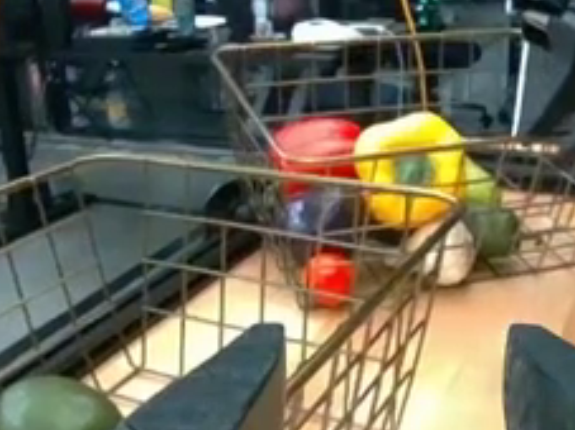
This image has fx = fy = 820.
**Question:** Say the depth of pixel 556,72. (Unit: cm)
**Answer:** Around 50.2 centimeters.

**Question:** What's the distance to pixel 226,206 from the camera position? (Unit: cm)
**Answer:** Estimated at 69.1 centimeters.

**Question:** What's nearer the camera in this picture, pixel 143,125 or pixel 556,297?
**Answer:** Going with pixel 556,297.

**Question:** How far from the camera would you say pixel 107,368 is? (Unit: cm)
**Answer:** I'd estimate 47.0 centimeters.

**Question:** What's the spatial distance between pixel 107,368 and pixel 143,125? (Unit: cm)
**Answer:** Somewhere around 354.3 centimeters.

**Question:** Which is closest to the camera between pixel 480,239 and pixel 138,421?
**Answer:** That would be pixel 138,421.

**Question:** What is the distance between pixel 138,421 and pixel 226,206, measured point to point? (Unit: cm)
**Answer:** That's roughly 61.9 centimeters.

